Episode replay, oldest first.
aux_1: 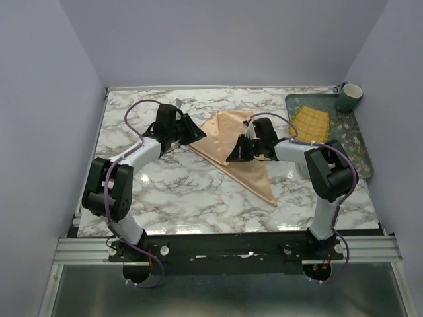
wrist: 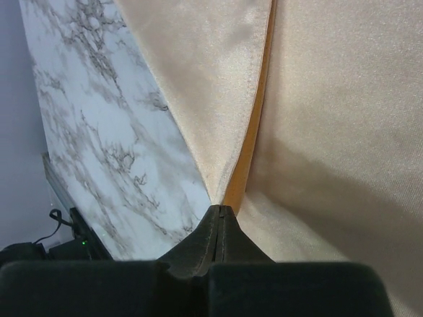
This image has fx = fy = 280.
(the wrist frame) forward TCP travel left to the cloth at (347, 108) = 0.6in
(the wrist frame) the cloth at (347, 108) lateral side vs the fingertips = right
